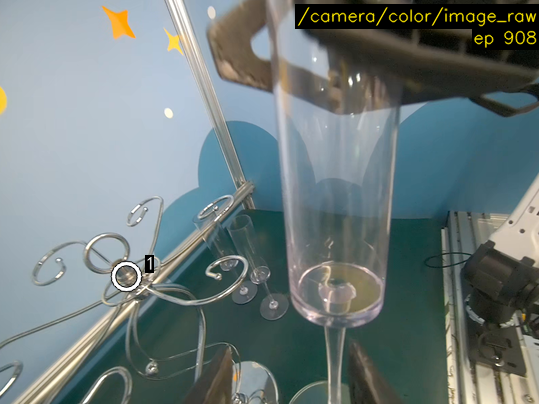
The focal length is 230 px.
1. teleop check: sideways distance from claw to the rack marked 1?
14.4 centimeters left
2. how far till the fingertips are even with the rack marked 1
10.6 centimeters
